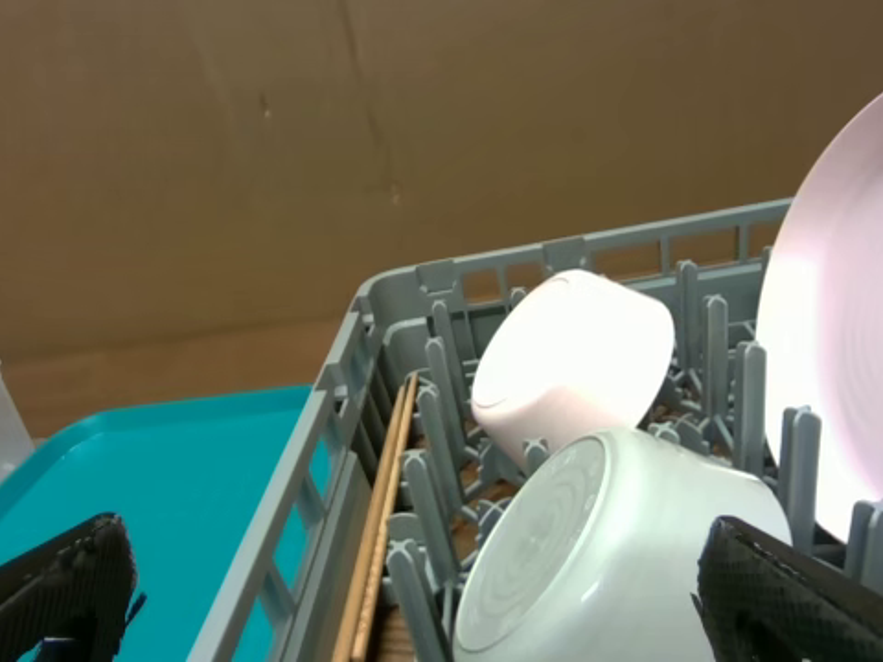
Q1. I need to line up with the cup at (x=604, y=541). How far sideways?
A1. right: 5.3 cm

Q2. left/right distance from the fingertips to the wooden stick at (x=381, y=515)
A2. left: 2.0 cm

